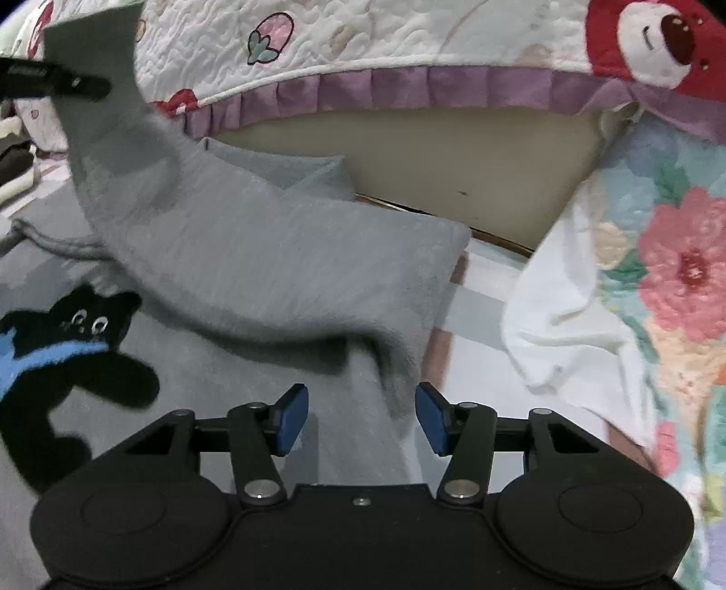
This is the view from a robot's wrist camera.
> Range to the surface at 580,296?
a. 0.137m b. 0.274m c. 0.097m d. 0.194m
b
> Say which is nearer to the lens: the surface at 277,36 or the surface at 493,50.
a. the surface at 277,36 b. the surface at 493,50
b
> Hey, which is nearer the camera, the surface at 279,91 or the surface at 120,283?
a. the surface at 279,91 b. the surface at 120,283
b
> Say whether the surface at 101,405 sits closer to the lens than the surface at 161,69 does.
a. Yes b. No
a
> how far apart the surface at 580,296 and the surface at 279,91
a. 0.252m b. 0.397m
b
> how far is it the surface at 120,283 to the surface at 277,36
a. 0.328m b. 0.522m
a
